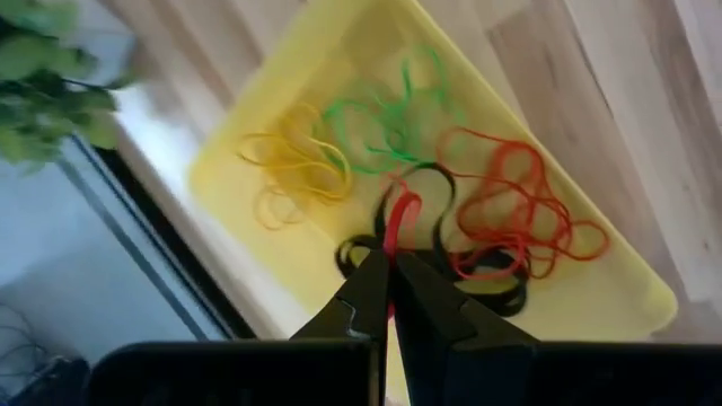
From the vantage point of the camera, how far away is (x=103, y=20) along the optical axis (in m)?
0.261

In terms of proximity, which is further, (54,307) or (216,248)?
(54,307)

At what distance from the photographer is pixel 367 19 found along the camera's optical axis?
23.7 centimetres

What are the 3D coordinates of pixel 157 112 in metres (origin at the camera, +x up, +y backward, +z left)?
(0.081, -0.314, 0.179)

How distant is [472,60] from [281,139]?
147mm

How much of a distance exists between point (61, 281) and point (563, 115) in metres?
2.577

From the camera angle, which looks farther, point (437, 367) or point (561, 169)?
point (561, 169)

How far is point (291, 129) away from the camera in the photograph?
276 mm

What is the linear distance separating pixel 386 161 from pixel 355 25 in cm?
9.4

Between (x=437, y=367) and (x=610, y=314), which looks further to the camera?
(x=610, y=314)

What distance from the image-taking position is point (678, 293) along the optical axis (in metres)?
0.251

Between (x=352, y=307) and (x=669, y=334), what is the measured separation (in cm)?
30.7

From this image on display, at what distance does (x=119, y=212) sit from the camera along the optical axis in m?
0.342

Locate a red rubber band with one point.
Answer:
(397, 214)

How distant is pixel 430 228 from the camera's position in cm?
28.0

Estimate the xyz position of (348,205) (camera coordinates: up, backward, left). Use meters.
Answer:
(0.000, -0.291, 0.012)

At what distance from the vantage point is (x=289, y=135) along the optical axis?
0.278m

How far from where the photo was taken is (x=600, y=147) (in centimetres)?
23.0
